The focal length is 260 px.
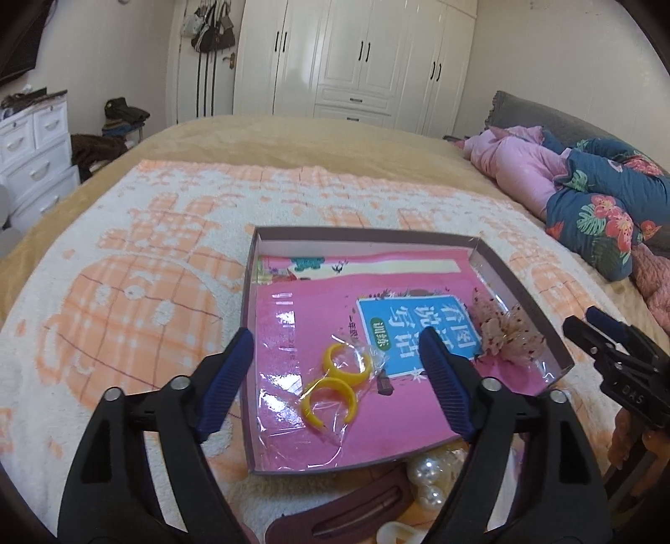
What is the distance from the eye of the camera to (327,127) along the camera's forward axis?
41.92 inches

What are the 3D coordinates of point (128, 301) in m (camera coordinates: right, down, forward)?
(-0.200, 0.034, 0.190)

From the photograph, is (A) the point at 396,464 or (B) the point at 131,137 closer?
(A) the point at 396,464

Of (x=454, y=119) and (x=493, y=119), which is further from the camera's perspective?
(x=454, y=119)

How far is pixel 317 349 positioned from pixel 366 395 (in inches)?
2.15

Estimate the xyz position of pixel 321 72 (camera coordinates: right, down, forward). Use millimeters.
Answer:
(-120, -1845, 1939)

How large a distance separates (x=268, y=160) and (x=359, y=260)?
0.393 m

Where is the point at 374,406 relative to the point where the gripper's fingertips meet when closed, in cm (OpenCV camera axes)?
(3.0, 6.7, 3.8)

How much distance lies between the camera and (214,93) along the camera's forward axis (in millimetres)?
2210

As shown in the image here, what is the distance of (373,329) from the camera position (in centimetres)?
22.2

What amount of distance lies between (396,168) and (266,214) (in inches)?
18.48

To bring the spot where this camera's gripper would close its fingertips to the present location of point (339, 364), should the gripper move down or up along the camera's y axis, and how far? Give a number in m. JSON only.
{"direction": "down", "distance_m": 0.041}

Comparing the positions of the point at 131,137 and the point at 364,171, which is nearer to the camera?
the point at 364,171

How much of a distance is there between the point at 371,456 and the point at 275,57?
8.843ft

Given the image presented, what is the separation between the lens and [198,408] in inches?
2.36

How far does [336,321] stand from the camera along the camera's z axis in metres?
0.225

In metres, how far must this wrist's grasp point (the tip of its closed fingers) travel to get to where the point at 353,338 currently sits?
0.088

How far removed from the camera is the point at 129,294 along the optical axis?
0.197m

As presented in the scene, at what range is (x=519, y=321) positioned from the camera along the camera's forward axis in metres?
0.213

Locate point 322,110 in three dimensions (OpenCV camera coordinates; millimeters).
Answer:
(-115, -1530, 2194)

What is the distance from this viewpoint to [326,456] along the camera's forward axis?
0.438 feet

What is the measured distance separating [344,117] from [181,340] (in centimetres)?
261.0

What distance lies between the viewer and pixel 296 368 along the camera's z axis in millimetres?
184

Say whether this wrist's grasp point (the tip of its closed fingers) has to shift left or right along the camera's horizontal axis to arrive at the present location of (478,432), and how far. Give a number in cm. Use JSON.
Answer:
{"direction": "right", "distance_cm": 4.1}

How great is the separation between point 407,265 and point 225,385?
0.866ft

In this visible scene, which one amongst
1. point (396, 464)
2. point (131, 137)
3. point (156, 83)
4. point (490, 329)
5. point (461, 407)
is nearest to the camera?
point (461, 407)

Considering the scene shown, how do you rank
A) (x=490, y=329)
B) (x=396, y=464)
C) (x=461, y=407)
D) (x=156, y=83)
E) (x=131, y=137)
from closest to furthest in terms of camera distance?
(x=461, y=407)
(x=396, y=464)
(x=490, y=329)
(x=131, y=137)
(x=156, y=83)
